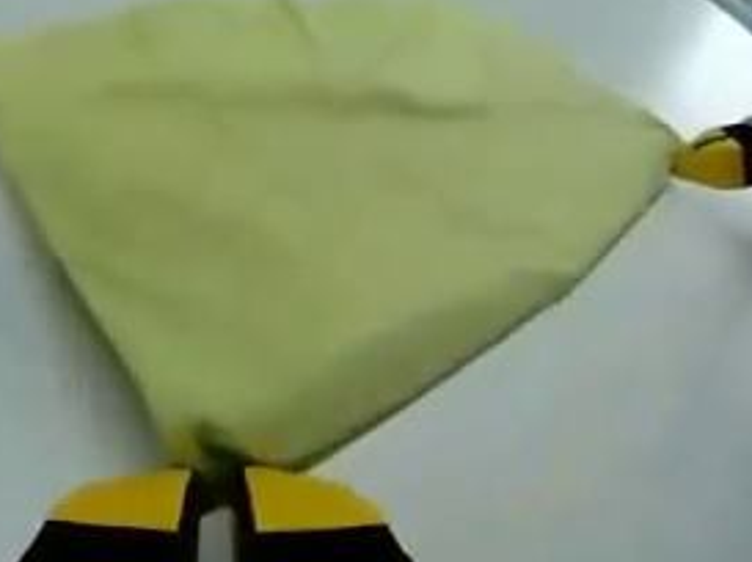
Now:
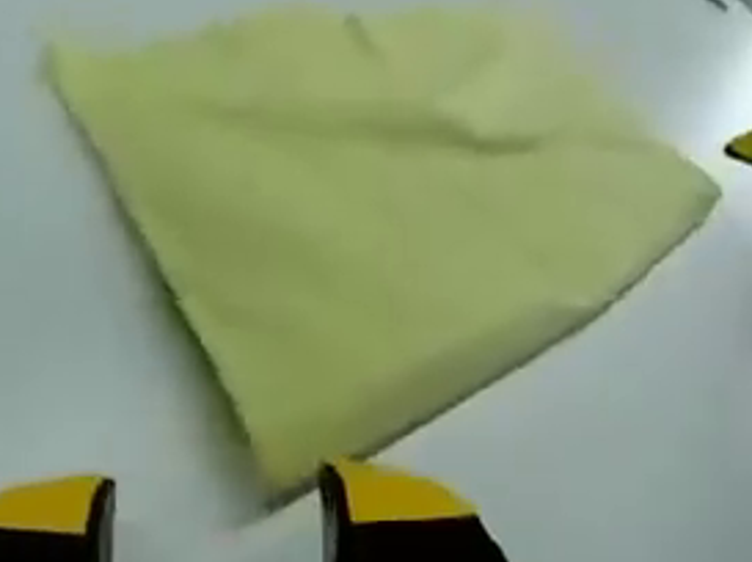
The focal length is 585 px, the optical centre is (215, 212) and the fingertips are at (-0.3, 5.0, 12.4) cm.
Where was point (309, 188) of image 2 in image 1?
[233, 170]
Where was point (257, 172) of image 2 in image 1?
[172, 158]
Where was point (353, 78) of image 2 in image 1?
[277, 61]
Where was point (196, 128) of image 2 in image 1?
[104, 116]
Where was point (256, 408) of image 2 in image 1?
[169, 403]
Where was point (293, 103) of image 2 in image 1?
[213, 84]
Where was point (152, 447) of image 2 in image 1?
[66, 458]
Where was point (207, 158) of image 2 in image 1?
[118, 144]
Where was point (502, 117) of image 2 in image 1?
[446, 89]
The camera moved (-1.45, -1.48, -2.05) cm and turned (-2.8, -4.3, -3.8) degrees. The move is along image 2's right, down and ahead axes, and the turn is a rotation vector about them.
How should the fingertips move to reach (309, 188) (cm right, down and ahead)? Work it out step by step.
Match in image 1: (233, 170)
Lens distortion: small
Without the rotation = (233, 170) rotated by (2.8, 4.3, 3.8) degrees = (281, 144)
Parallax in y = 144 - 188 = -44 px
Pixels from centre = 144 - 212 = -68 px
Depth = (focal length * move down - pixels from centre * move ahead) / parallax = (585 * (-1.48) - (-68) * (-2.05)) / (-44) = (-865.8 - 139.4) / (-44) = -1005.2 / (-44) = 22.8 cm
Right of the camera = (x - centre x) * depth / focal length = (309 - 215) * 22.8 / 585 = 3.7 cm
Down from the camera = (y - centre y) * depth / focal length = (188 - 212) * 22.8 / 585 = -0.9 cm
Offset = (right, down, depth) - fingertips = (3.7, -0.9, 22.8) - (-0.3, 5.0, 12.4) = (4.0, -5.9, 10.4) cm
Would closing now pinch that exact spot? no
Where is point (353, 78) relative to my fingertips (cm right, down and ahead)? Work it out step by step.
Match in image 1: (277, 61)
Lens distortion: small
Without the rotation = (277, 61) rotated by (2.8, 4.3, 3.8) degrees = (334, 34)
Parallax in y = 34 - 78 = -44 px
Pixels from centre = 34 - 212 = -178 px
Depth = (focal length * move down - pixels from centre * move ahead) / parallax = (585 * (-1.48) - (-178) * (-2.05)) / (-44) = (-865.8 - 364.9) / (-44) = -1230.7 / (-44) = 28.0 cm
Right of the camera ~ 6.9 cm
Down from the camera ~ -6.7 cm
Offset = (right, down, depth) - fingertips = (6.9, -6.7, 28.0) - (-0.3, 5.0, 12.4) = (7.2, -11.7, 15.6) cm
Would closing now pinch that exact spot? no
